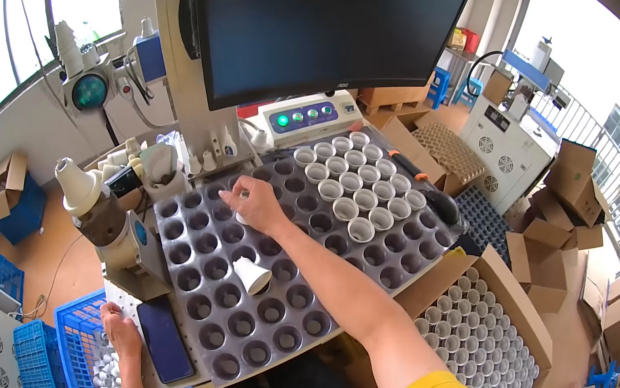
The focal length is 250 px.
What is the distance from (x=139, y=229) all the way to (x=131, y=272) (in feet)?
0.368

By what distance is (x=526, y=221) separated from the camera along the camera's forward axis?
6.044ft

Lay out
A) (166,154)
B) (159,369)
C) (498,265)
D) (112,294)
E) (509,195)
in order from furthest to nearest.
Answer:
(509,195) → (498,265) → (166,154) → (112,294) → (159,369)

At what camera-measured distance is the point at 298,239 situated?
381mm

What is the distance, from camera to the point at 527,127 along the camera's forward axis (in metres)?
1.114

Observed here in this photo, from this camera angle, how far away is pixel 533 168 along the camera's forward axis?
1.196 m

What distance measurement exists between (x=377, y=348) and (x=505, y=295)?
2.016ft

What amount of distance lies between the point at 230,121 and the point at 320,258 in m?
0.347

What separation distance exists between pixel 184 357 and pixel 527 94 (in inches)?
78.03

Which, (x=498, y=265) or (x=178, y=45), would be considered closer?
(x=178, y=45)

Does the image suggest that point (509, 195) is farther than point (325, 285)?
Yes

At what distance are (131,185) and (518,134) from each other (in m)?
1.923

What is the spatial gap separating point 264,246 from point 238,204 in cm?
9.2

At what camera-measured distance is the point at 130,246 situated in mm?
290

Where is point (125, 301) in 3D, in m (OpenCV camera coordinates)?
(-0.371, 0.209, 0.360)

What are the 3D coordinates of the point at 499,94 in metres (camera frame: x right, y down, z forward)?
(1.229, -0.666, 1.173)

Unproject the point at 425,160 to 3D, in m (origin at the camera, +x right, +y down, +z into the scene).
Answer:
(0.725, -0.218, 1.442)

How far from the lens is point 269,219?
40.2 cm

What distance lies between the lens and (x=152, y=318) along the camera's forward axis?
13.57 inches

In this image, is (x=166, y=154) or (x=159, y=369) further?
(x=166, y=154)

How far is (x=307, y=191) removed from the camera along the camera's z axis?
0.527m

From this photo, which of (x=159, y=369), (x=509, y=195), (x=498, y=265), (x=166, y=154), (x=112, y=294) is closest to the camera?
(x=159, y=369)

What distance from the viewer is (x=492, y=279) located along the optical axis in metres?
0.608
